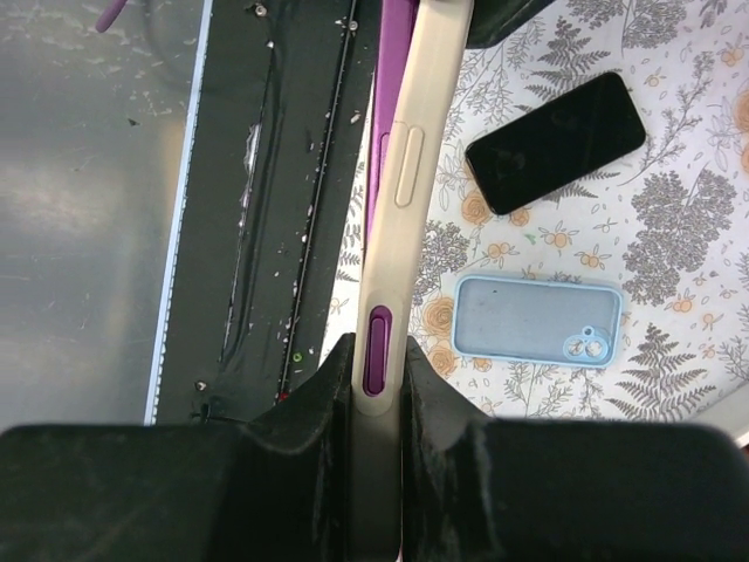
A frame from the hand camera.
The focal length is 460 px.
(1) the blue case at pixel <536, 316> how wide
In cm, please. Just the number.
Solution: 7.6
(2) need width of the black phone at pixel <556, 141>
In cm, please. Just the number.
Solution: 7.0
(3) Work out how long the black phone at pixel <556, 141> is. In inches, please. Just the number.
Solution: 5.9
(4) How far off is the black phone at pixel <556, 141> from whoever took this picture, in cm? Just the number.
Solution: 40.0
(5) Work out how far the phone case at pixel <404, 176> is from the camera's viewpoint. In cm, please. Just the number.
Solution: 10.0
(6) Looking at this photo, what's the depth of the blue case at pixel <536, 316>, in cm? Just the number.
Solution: 42.5
